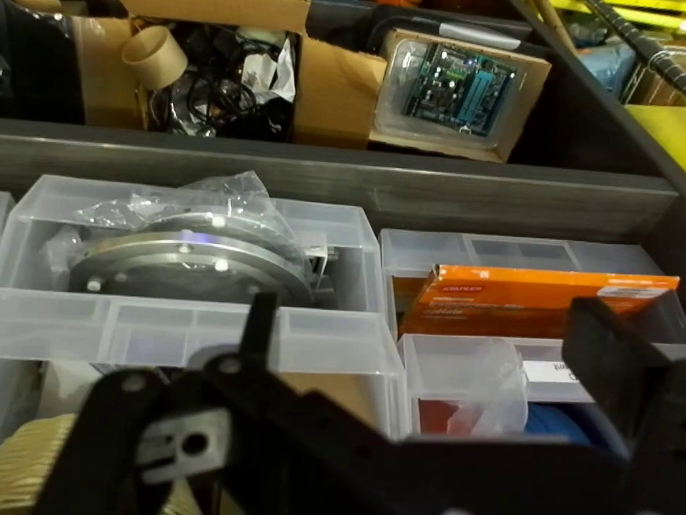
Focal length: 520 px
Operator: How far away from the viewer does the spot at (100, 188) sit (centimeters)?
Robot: 40.6 centimeters.
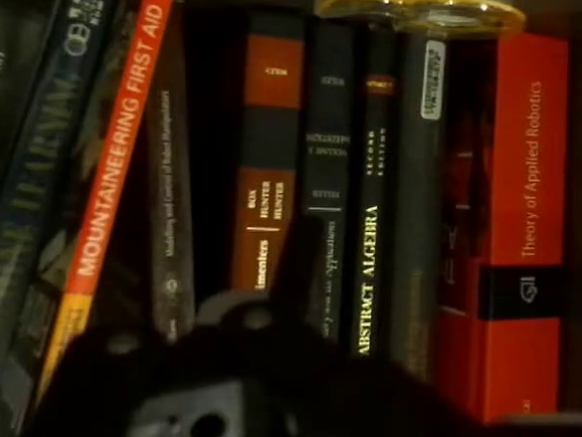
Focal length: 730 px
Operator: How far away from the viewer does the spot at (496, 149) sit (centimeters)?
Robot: 38.0 centimeters.
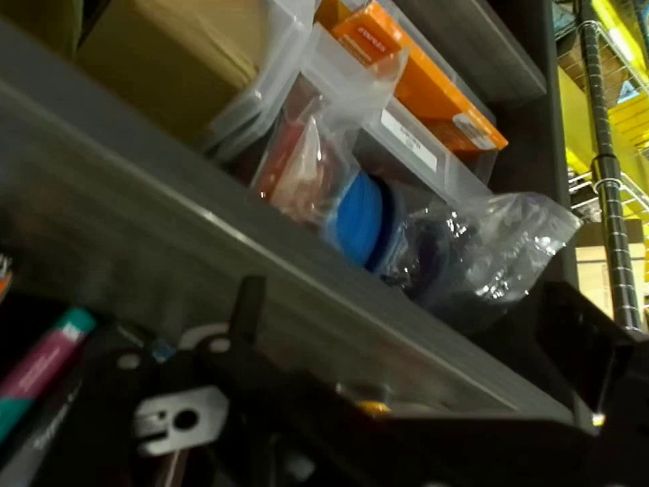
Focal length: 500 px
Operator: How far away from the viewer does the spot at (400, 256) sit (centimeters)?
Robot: 49.2 centimeters.
